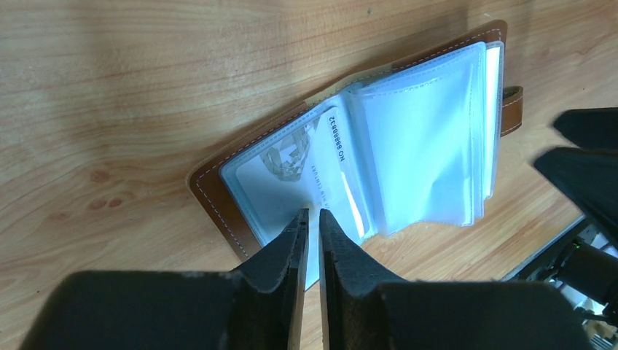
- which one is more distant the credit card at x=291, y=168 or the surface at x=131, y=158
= credit card at x=291, y=168
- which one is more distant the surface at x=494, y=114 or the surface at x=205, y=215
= surface at x=494, y=114
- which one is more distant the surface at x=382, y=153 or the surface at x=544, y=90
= surface at x=544, y=90
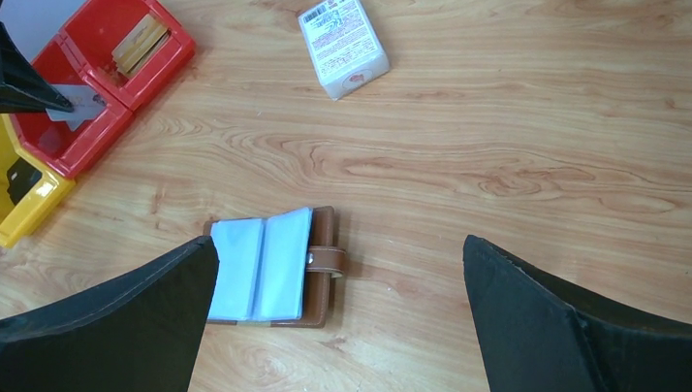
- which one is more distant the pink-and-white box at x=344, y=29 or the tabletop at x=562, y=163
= pink-and-white box
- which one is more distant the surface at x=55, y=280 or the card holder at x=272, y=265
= surface at x=55, y=280
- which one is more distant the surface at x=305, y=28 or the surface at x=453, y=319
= surface at x=305, y=28
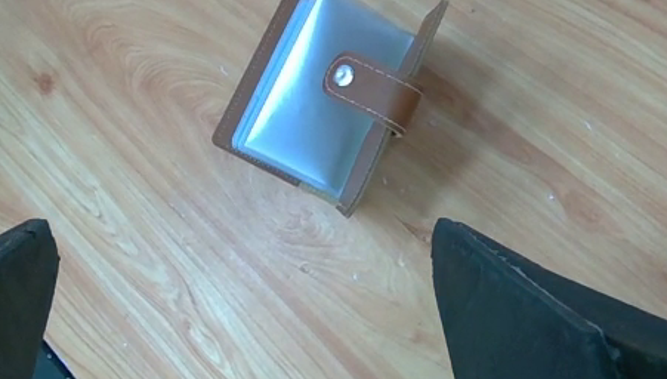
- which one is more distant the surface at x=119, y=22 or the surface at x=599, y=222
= surface at x=119, y=22
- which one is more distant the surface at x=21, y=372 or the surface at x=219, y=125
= surface at x=219, y=125
